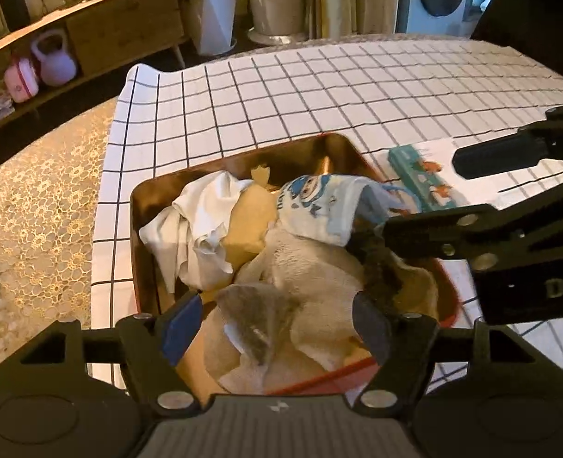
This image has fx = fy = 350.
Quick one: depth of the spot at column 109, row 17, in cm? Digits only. 114.3
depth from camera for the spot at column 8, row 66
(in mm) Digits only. 1045
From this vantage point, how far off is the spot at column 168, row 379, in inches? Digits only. 2.6
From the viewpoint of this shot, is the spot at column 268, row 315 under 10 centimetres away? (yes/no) no
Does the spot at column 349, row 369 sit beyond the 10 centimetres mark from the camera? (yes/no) yes
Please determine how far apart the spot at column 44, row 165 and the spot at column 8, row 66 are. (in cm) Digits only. 127.6
